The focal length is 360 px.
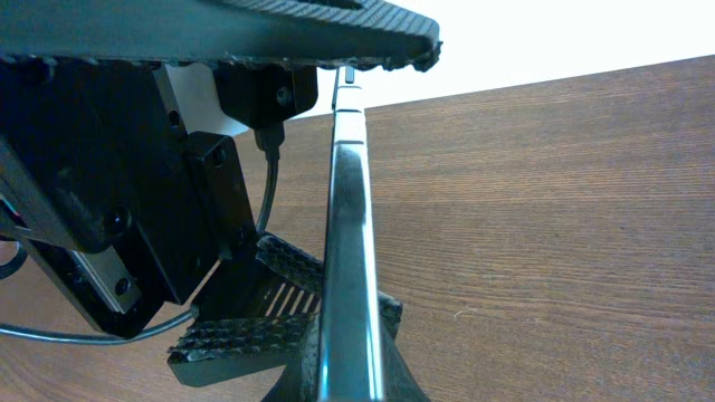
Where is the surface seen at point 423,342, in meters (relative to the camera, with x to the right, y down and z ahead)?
(0.056, 0.115, 0.292)

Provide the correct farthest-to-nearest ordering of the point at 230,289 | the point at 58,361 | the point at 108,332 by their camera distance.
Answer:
the point at 58,361 → the point at 230,289 → the point at 108,332

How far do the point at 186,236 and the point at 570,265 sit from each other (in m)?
0.27

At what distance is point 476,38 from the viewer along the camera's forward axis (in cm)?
35.5

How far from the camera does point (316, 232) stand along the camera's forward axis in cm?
40.0

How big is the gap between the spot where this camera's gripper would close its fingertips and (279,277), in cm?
6.4

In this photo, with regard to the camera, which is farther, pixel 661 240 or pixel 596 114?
pixel 596 114

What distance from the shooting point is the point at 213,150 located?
0.13 metres

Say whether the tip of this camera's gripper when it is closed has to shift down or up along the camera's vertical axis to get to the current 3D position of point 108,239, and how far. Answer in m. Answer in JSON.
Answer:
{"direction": "up", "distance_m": 0.024}

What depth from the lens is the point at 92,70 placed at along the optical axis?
8.5cm

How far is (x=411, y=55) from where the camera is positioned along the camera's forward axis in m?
0.07

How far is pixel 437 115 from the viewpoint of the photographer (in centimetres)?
41.8

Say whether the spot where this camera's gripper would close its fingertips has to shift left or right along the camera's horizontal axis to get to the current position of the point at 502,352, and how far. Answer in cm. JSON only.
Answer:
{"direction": "right", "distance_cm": 10.9}

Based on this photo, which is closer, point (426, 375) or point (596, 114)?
point (426, 375)

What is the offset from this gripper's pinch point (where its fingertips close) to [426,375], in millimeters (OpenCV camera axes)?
(56, 101, 184)

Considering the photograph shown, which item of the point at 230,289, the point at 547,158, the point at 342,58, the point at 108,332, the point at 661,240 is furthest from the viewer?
the point at 547,158

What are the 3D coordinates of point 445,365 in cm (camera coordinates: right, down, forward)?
(6.9, 12.7, 27.6)

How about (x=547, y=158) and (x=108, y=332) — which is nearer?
(x=108, y=332)

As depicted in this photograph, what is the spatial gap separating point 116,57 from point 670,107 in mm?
402

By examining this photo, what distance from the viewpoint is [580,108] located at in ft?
1.13

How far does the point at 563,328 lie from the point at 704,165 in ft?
0.55

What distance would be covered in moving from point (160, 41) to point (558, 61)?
39.3cm

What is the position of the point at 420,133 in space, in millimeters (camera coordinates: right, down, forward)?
(76, -76, 415)

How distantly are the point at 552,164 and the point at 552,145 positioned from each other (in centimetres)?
2.2

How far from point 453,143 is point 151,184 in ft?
1.07

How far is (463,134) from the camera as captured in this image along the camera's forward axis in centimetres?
38.8

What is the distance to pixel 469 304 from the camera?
0.960 feet
